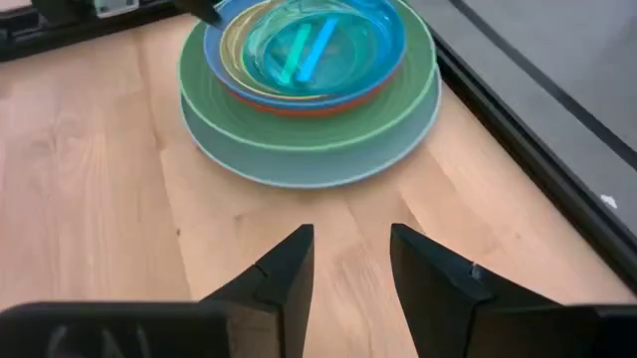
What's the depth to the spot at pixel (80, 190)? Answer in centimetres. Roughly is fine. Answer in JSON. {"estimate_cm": 29}
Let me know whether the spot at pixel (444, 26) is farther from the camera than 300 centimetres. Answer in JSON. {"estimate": false}
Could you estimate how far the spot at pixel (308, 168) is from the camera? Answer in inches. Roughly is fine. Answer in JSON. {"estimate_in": 11}
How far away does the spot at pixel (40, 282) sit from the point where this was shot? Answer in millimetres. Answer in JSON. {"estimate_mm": 251}
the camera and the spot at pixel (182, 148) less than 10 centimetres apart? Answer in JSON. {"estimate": false}
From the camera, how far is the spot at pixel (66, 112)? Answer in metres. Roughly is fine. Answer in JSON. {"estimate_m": 0.34}
